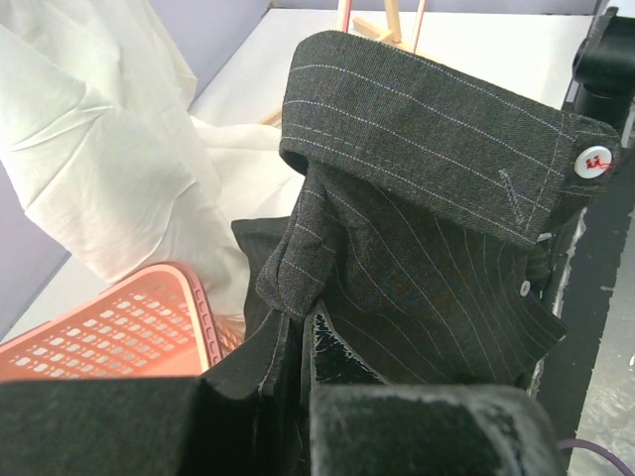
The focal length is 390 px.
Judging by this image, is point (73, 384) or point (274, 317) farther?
point (274, 317)

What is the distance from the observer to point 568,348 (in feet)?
1.357

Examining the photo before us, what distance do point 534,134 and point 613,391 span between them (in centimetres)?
39.7

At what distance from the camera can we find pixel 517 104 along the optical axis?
115mm

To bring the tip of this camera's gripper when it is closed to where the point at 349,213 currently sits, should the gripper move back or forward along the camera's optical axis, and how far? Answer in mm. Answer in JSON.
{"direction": "back", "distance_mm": 23}

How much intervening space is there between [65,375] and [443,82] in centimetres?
56.0

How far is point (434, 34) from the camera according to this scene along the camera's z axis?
2.458 ft

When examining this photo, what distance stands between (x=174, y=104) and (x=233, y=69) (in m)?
0.349

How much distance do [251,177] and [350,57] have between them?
1.932ft

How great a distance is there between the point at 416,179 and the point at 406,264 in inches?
1.71

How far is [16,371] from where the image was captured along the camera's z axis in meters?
0.436

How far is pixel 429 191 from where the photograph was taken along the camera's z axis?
0.116 m

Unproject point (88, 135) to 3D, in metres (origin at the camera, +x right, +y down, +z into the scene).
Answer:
(-0.200, -0.091, 0.327)

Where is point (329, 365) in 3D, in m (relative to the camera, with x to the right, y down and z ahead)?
(0.002, 0.027, 0.083)

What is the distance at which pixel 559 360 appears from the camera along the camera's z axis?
16.17 inches

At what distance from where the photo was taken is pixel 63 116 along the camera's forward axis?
0.307 m

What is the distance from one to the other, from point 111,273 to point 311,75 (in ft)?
1.240

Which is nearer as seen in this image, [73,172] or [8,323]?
[73,172]

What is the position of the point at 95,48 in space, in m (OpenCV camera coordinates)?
(-0.223, -0.190, 0.375)

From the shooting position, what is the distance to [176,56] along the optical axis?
2.326 feet

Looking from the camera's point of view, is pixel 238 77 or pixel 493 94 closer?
pixel 493 94

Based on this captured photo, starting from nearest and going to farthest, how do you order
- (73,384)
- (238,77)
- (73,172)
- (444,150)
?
(73,384) → (444,150) → (73,172) → (238,77)

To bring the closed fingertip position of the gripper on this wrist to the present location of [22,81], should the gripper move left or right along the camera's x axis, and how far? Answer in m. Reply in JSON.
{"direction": "left", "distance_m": 0.213}

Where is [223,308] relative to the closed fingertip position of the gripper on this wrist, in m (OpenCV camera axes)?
(-0.124, 0.065, 0.367)

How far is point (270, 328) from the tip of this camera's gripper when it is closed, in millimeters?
40

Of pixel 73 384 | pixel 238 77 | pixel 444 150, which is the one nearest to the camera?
pixel 73 384

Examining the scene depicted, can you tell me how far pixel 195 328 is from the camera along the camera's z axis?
35.5cm
